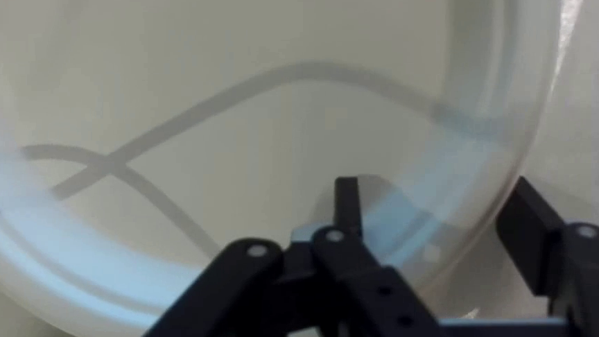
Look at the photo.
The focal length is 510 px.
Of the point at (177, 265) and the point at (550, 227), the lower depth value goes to the point at (550, 227).
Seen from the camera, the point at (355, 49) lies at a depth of 0.158 meters.
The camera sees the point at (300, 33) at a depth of 0.161 meters.
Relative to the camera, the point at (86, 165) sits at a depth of 0.178 meters.
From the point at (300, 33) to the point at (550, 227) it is 0.093 meters.
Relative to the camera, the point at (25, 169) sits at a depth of 0.178 meters.
